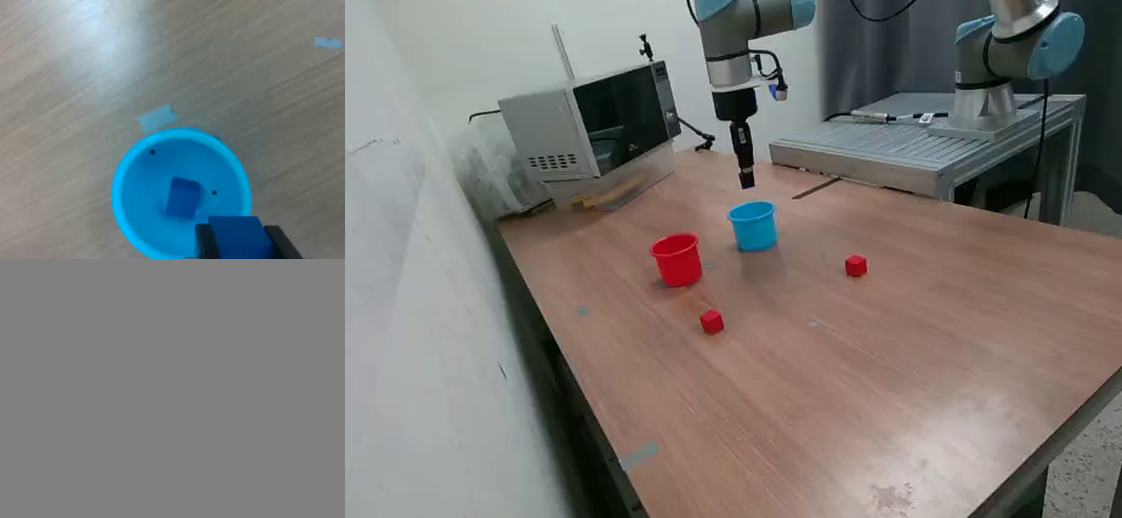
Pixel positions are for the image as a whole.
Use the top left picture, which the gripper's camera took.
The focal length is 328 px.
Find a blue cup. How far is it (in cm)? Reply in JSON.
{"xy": [143, 199], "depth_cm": 27.6}
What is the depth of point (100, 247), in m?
0.324
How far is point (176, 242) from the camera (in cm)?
25.6
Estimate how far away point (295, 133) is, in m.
0.294
